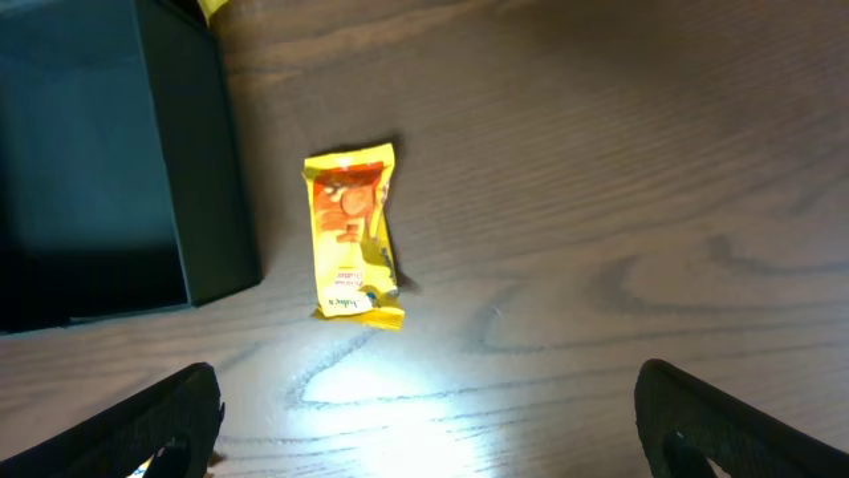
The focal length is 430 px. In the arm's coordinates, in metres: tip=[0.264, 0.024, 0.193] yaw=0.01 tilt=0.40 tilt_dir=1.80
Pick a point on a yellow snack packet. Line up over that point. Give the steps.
Yellow snack packet: at (346, 177)
Going straight down, the gripper lands at: (450, 277)
Offset right in the image ≈ -0.066 m
Offset up in the image ≈ 0.067 m
Image right, in the arm's axes = (cos(yaw), sin(yaw)) = (cos(0.01), sin(0.01)) = (1.000, 0.010)
Image up, in the arm's axes = (-sin(yaw), cos(yaw)) = (-0.010, 1.000)
Move = offset right × image right + offset up × image up = -0.066 × (1.000, 0.010) + 0.067 × (-0.010, 1.000) = (-0.067, 0.066) m
Goal = tip + move = (0.264, 0.024) + (-0.067, 0.066) = (0.197, 0.090) m
Distance to move = √((-0.067)² + 0.066²) = 0.094 m
Lined up to begin with (within 0.02 m)? 0.094 ≥ 0.02, so no
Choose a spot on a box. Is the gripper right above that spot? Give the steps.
Box: at (128, 225)
Going straight down, the gripper lands at: (450, 277)
Offset right in the image ≈ -0.240 m
Offset up in the image ≈ 0.034 m
Image right, in the arm's axes = (cos(yaw), sin(yaw)) = (cos(0.01), sin(0.01)) = (1.000, 0.010)
Image up, in the arm's axes = (-sin(yaw), cos(yaw)) = (-0.010, 1.000)
Move = offset right × image right + offset up × image up = -0.240 × (1.000, 0.010) + 0.034 × (-0.010, 1.000) = (-0.240, 0.032) m
Goal = tip + move = (0.264, 0.024) + (-0.240, 0.032) = (0.024, 0.056) m
Distance to move = √((-0.240)² + 0.032²) = 0.242 m
Lined up (within 0.02 m)? 0.242 ≥ 0.02, so no
